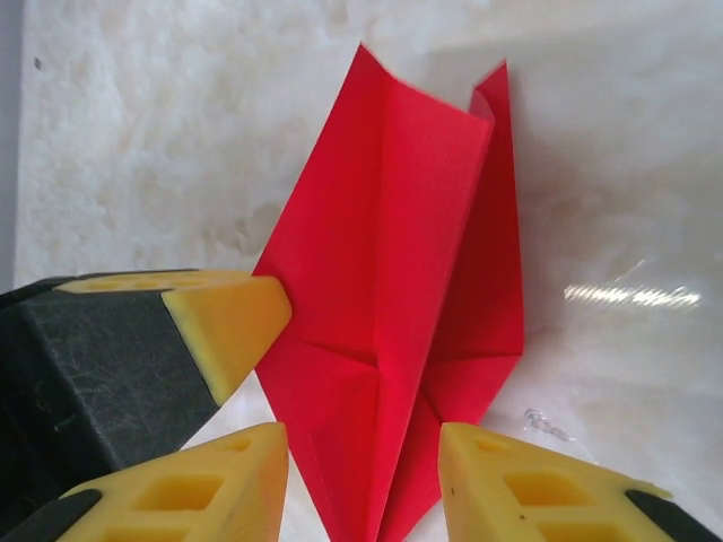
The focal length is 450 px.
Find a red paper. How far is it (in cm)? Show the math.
Location: (384, 248)
Opposite edges: (288, 294), (522, 291)
Size in pixels = √((522 - 288)² + (294 - 291)²) = 234 px
True size ≈ 7.6 cm
Depth = focal length × true size / size in pixels = 450 × 7.6 / 234 = 14.6 cm
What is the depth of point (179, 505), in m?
0.072
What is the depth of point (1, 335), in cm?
10.6
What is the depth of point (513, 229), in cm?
14.5
